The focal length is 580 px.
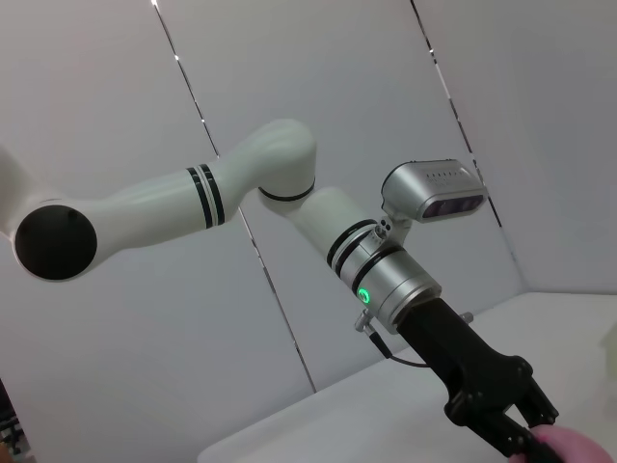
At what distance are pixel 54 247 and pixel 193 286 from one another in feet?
1.44

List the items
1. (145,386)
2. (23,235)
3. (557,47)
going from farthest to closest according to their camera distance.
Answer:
(145,386)
(557,47)
(23,235)

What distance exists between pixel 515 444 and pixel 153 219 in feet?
1.10

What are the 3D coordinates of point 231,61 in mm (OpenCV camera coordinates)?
(-130, -268, 915)

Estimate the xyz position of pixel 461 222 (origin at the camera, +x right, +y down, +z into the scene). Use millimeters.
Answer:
(249, -18, 997)

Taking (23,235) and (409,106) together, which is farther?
(409,106)

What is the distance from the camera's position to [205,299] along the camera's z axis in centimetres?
89.9

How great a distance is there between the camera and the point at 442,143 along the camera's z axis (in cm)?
99.1

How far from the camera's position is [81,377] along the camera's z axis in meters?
0.85

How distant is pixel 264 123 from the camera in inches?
36.40

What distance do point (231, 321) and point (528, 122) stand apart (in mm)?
532

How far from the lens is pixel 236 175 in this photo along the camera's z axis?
54.0 cm

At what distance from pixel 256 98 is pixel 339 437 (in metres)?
0.52

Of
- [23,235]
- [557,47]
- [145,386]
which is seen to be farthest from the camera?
[145,386]

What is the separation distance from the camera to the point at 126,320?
871 mm

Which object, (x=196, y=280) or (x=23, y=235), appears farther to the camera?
(x=196, y=280)

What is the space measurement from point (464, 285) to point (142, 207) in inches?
25.48

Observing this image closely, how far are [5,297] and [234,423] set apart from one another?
37.9 centimetres

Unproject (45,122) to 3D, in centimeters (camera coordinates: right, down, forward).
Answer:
(-38.9, -15.9, 85.2)

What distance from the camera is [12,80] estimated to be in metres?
0.84

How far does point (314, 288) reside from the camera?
93.9 centimetres

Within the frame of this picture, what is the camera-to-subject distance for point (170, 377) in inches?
34.72
